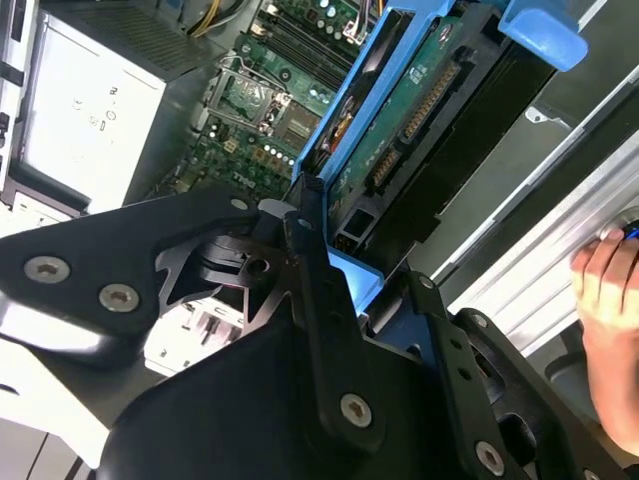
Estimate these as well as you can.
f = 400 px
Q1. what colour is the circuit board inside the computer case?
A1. The circuit board is green.

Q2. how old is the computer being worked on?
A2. Can't tell from the photo

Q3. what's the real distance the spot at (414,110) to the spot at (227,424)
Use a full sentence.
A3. A straight line from the spot at (414,110) to the spot at (227,424) would be 9.4 cm long.

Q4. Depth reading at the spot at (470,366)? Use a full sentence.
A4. The camera sees the spot at (470,366) at a depth of 8.9 cm.

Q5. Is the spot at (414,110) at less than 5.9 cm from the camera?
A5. no

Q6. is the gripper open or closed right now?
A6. Closed on the blue bracket, or nearly so

